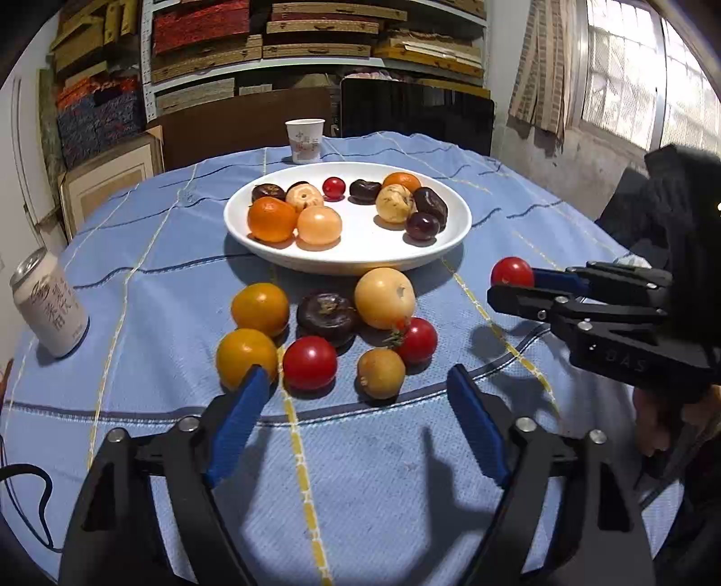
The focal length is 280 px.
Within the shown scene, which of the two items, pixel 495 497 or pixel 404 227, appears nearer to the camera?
pixel 495 497

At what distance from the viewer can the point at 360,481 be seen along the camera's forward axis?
117 millimetres

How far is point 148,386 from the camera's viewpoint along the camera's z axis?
0.469ft

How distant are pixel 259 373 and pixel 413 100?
1.489 meters

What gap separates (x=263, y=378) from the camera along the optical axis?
0.352 feet

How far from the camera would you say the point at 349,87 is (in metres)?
1.007

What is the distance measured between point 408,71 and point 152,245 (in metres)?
1.576

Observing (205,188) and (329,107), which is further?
(329,107)

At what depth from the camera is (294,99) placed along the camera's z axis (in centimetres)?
103.4

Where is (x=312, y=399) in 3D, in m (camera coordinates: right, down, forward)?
(-0.025, 0.058, 0.151)

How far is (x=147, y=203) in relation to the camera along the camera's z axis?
0.363m

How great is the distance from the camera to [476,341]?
186 millimetres

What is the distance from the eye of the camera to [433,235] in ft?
0.820

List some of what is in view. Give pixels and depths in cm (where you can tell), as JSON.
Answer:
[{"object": "white plate", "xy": [455, 234]}, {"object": "dark fruit", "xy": [326, 312], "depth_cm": 17.4}, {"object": "small brown fruit", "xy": [381, 373], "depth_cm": 14.2}, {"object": "blue checked cloth", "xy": [361, 473], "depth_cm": 12.0}, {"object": "red tomato", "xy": [512, 272], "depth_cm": 15.0}, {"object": "paper cup", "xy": [305, 141], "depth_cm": 44.0}]

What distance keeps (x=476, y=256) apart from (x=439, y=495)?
22.6 cm

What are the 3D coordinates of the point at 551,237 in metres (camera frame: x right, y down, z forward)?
(0.267, -0.082, 0.306)

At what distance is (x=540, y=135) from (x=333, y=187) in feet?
5.196

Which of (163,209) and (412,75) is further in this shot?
(412,75)
